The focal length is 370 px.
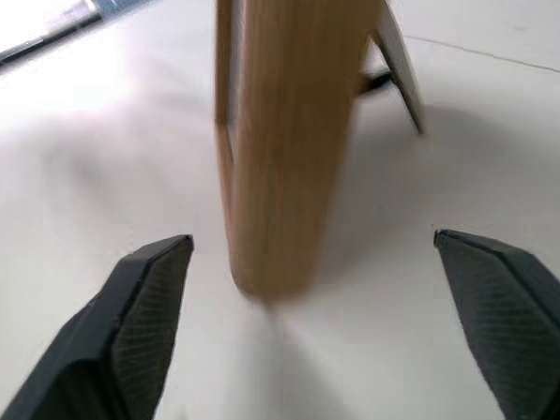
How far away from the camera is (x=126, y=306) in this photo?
0.064 m

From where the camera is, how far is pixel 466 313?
3.41 inches

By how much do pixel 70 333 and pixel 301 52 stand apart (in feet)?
0.243

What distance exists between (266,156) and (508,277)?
0.063 metres

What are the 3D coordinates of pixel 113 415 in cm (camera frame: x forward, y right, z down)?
(6.1, -2.8, 3.4)

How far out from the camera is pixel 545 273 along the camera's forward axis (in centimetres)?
7.1

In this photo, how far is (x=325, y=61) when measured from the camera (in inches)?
3.46

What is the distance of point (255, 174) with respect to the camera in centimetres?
10.5

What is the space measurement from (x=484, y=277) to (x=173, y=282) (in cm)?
6.9

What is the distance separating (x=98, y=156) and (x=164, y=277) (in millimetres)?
217

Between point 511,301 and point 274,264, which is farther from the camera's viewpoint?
point 274,264

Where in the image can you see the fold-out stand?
(398, 63)

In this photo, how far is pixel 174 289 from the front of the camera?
0.085 m

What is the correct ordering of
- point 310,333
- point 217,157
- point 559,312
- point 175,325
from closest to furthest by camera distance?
point 559,312
point 175,325
point 310,333
point 217,157

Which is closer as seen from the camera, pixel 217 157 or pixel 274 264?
pixel 274 264

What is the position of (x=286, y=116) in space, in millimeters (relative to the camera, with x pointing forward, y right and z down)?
(95, 2, -24)

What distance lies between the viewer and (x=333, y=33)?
84 mm

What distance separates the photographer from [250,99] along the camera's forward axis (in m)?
0.096
